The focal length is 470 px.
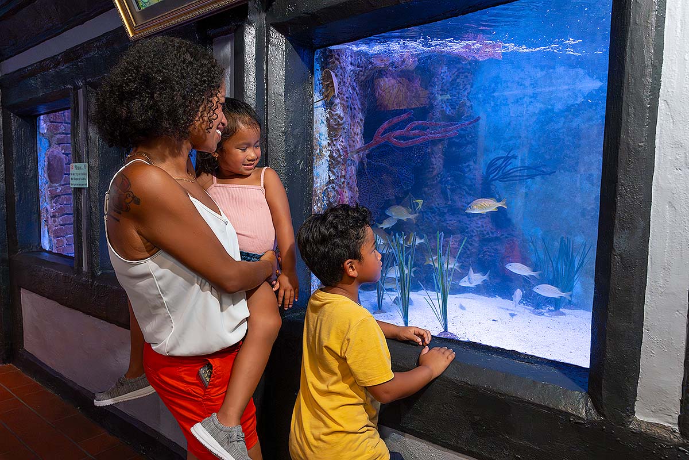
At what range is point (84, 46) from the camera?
11.0 ft

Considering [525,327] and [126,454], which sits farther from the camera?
[126,454]

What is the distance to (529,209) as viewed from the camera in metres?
1.97

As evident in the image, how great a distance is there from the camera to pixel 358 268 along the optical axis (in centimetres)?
156

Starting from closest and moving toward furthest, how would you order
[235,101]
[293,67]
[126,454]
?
[235,101] → [293,67] → [126,454]

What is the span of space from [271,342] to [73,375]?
2.96 meters

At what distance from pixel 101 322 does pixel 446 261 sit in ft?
8.60

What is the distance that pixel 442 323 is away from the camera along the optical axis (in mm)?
2268

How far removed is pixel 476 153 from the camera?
213 centimetres

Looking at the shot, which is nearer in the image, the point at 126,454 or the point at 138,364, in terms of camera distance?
the point at 138,364

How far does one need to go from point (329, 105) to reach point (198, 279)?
1.27 meters

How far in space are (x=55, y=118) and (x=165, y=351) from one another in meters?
3.99

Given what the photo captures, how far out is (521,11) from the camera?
1980 mm

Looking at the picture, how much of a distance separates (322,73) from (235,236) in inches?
44.7

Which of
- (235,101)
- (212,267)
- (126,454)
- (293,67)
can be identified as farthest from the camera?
(126,454)

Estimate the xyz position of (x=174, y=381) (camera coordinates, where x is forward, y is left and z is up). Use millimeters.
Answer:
(1618, 590, -524)

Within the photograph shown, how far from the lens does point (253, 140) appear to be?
1.92 m

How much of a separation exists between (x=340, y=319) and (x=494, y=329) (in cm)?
93

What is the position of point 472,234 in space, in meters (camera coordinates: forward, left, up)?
(2.16, -0.59, -0.02)

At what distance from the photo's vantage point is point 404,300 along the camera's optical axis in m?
2.38

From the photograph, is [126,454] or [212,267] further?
[126,454]

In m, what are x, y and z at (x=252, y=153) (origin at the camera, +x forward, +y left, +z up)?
(1.91, 0.37, 0.31)

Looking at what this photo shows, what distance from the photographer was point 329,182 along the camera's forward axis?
2.48 m
